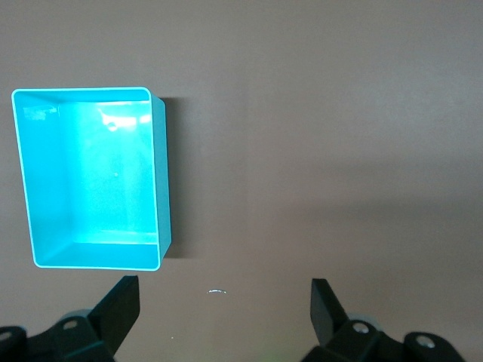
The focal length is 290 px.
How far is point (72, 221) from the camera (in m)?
0.629
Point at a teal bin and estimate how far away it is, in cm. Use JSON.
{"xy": [93, 142], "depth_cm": 59.8}
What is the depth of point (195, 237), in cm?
62.3
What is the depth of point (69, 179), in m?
0.614
